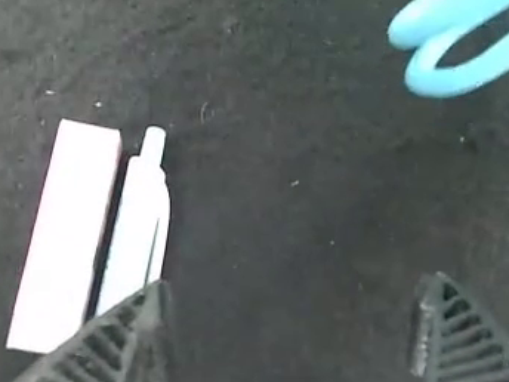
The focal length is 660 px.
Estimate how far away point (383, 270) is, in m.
0.18
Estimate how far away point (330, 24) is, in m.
0.20
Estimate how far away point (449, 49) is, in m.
0.20
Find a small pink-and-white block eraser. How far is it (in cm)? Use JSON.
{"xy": [54, 293], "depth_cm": 16.7}
